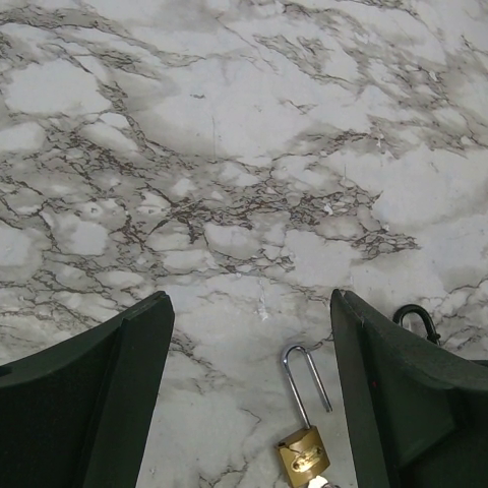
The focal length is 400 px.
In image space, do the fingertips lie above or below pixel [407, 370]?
Above.
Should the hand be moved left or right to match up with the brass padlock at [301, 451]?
Right.
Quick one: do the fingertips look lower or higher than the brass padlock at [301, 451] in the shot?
Higher.
